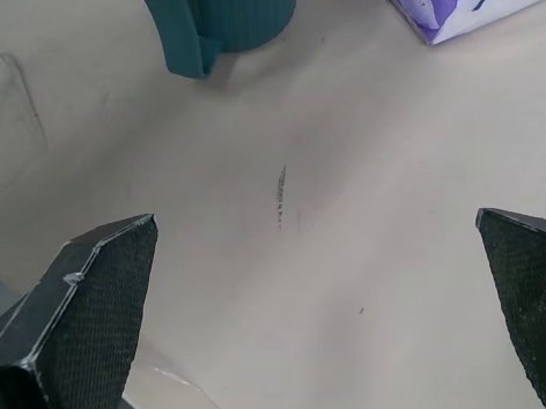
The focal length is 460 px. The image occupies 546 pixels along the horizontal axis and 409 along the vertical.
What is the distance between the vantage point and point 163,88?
224 mm

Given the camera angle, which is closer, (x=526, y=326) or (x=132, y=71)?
(x=526, y=326)

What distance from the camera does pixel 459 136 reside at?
22.2cm

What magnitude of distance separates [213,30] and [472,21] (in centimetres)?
13.2

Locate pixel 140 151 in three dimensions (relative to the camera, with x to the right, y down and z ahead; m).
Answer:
(-0.063, -0.025, 0.215)

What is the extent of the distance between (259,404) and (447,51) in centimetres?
19.5

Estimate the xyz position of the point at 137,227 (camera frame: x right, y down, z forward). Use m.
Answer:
(-0.027, 0.004, 0.091)

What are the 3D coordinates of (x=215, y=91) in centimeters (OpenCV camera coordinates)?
(-2.8, -5.6, 22.4)

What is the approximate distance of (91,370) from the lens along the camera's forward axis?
0.069 m

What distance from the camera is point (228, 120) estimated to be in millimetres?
219

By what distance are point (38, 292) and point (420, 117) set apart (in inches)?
7.83

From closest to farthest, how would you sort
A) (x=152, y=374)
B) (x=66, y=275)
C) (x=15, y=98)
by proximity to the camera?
(x=66, y=275), (x=152, y=374), (x=15, y=98)

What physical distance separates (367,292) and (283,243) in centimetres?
4.1

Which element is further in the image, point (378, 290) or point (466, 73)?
point (466, 73)

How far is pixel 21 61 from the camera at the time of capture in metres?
0.231

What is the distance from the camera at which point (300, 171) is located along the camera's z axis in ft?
0.693

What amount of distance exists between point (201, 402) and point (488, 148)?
17.4 centimetres

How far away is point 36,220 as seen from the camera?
8.14 inches

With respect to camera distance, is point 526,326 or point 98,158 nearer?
point 526,326

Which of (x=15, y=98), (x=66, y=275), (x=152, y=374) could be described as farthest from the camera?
(x=15, y=98)

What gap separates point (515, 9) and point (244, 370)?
0.740 feet

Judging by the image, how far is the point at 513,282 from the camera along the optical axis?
3.49 inches

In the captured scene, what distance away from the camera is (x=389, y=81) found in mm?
230
